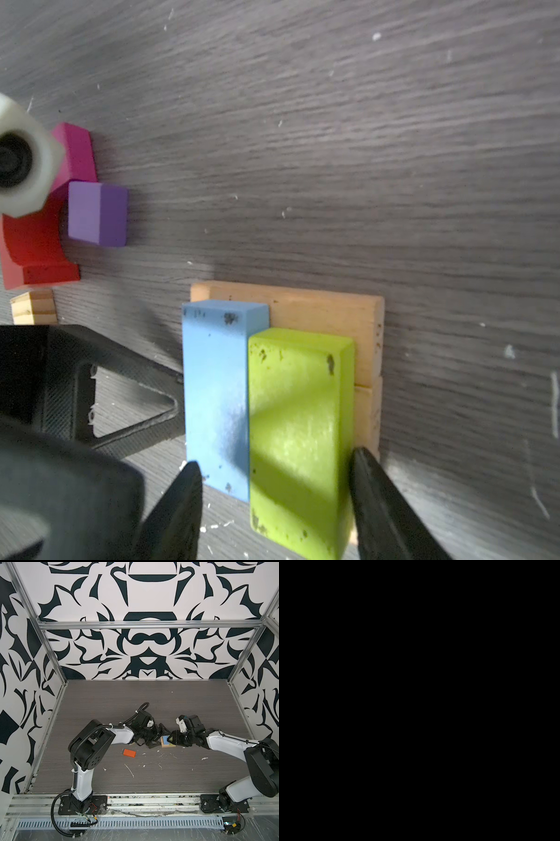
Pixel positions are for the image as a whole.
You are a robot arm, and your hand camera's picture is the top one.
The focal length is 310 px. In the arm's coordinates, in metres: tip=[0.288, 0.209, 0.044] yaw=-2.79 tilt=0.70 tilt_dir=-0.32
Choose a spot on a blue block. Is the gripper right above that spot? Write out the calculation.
Blue block: pixel (218, 388)
Spot straight below the gripper: (275, 459)
Error right in the picture: about -0.023 m
Error up in the picture: about 0.017 m
Picture right, in the arm's axes = (cos(yaw), sin(yaw)) = (cos(-2.79), sin(-2.79)) = (-0.939, -0.344)
Picture up, in the arm's axes = (-sin(yaw), cos(yaw)) = (0.344, -0.939)
Move = error right * picture right + error up * picture up = -0.023 * (-0.939, -0.344) + 0.017 * (0.344, -0.939) = (0.027, -0.008) m
New position = tip + move = (0.288, 0.209) + (0.027, -0.008) = (0.315, 0.201) m
Length of the move = sqrt(0.027^2 + (-0.008)^2) = 0.028 m
Lined up (within 0.02 m)? 0.028 >= 0.02, so no
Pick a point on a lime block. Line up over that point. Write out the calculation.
Lime block: pixel (295, 426)
Spot straight below the gripper: (275, 459)
Error right in the picture: about 0.006 m
Error up in the picture: about 0.012 m
Picture right, in the arm's axes = (cos(yaw), sin(yaw)) = (cos(-2.79), sin(-2.79)) = (-0.939, -0.344)
Picture up, in the arm's axes = (-sin(yaw), cos(yaw)) = (0.344, -0.939)
Move = error right * picture right + error up * picture up = 0.006 * (-0.939, -0.344) + 0.012 * (0.344, -0.939) = (-0.002, -0.013) m
New position = tip + move = (0.288, 0.209) + (-0.002, -0.013) = (0.286, 0.196) m
Length of the move = sqrt((-0.002)^2 + (-0.013)^2) = 0.013 m
Lined up before moving (within 0.02 m)? 0.013 < 0.02, so yes
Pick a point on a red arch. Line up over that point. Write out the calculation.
Red arch: pixel (33, 253)
Spot straight below the gripper: (275, 459)
Error right in the picture: about -0.175 m
Error up in the picture: about 0.062 m
Picture right, in the arm's axes = (cos(yaw), sin(yaw)) = (cos(-2.79), sin(-2.79)) = (-0.939, -0.344)
Picture up, in the arm's axes = (-sin(yaw), cos(yaw)) = (0.344, -0.939)
Move = error right * picture right + error up * picture up = -0.175 * (-0.939, -0.344) + 0.062 * (0.344, -0.939) = (0.186, 0.002) m
New position = tip + move = (0.288, 0.209) + (0.186, 0.002) = (0.474, 0.211) m
Length of the move = sqrt(0.186^2 + 0.002^2) = 0.186 m
Lined up before moving (within 0.02 m)? 0.186 >= 0.02, so no
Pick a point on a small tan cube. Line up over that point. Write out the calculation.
Small tan cube: pixel (33, 306)
Spot straight below the gripper: (275, 459)
Error right in the picture: about -0.192 m
Error up in the picture: about 0.030 m
Picture right, in the arm's axes = (cos(yaw), sin(yaw)) = (cos(-2.79), sin(-2.79)) = (-0.939, -0.344)
Picture up, in the arm's axes = (-sin(yaw), cos(yaw)) = (0.344, -0.939)
Move = error right * picture right + error up * picture up = -0.192 * (-0.939, -0.344) + 0.030 * (0.344, -0.939) = (0.191, 0.038) m
New position = tip + move = (0.288, 0.209) + (0.191, 0.038) = (0.479, 0.247) m
Length of the move = sqrt(0.191^2 + 0.038^2) = 0.195 m
Lined up before moving (within 0.02 m)? 0.195 >= 0.02, so no
